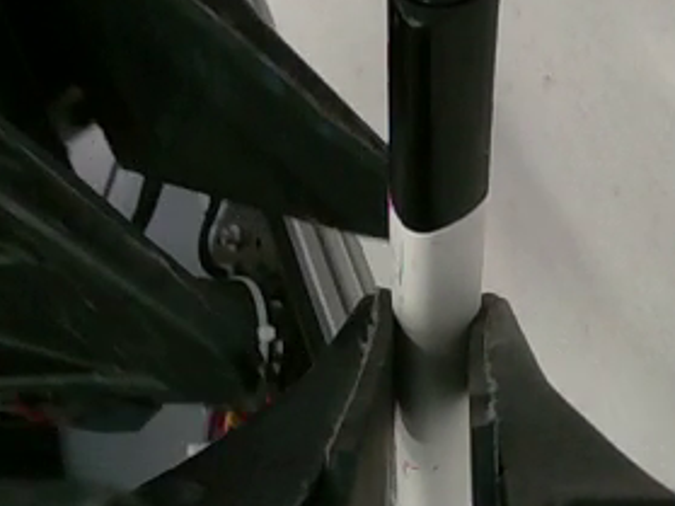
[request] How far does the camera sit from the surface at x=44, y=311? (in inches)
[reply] 5.8 in
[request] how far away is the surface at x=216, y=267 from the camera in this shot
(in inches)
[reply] 22.6 in
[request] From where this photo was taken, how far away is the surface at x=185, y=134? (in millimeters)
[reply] 182 mm
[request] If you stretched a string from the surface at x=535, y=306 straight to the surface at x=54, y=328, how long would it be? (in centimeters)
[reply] 21.1 cm
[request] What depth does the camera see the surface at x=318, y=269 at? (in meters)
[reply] 0.483 m
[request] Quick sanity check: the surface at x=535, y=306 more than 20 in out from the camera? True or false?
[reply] false
